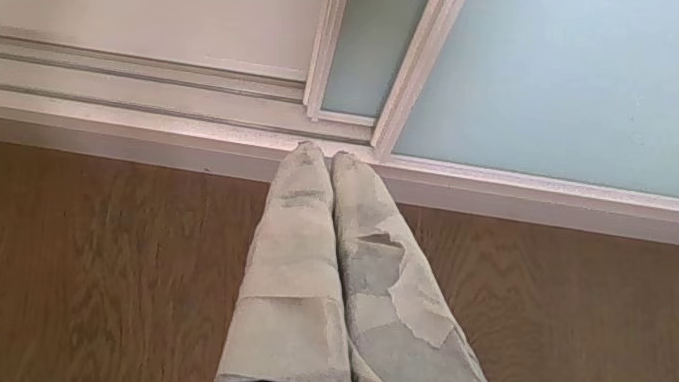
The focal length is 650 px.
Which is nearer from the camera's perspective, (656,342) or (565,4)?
(565,4)

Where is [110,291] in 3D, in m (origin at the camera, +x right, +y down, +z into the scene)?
(-0.254, 0.111, 0.683)

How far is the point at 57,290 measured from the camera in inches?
26.47

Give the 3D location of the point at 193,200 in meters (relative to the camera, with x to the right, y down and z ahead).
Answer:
(-0.174, 0.011, 0.744)

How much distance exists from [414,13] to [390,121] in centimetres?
11.7

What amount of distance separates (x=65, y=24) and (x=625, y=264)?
73.3 centimetres

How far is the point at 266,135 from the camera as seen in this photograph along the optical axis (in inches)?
28.18

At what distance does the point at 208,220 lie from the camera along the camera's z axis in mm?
738

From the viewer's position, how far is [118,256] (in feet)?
2.296

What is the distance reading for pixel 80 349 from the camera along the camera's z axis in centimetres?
65.3

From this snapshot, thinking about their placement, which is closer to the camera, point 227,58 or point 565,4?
point 565,4

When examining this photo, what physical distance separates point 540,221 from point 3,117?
643mm

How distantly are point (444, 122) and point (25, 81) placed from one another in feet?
1.501

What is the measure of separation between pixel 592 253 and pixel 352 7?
46.3 centimetres

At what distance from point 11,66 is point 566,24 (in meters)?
0.570

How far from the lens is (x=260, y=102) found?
2.396 ft

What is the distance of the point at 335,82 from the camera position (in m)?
0.657

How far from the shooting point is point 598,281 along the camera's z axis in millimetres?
811

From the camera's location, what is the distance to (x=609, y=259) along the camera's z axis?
2.704 feet

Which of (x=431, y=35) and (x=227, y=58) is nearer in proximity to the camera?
(x=431, y=35)

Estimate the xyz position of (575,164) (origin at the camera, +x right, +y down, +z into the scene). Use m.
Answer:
(0.240, -0.027, 0.697)
